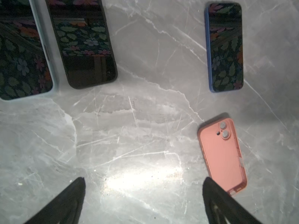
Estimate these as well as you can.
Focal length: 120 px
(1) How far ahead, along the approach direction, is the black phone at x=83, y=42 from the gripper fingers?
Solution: Roughly 0.147 metres.
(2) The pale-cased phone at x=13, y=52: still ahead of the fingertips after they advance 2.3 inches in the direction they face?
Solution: Yes
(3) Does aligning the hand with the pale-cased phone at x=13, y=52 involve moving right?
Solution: No
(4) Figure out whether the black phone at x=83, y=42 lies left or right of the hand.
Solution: I'm going with left.
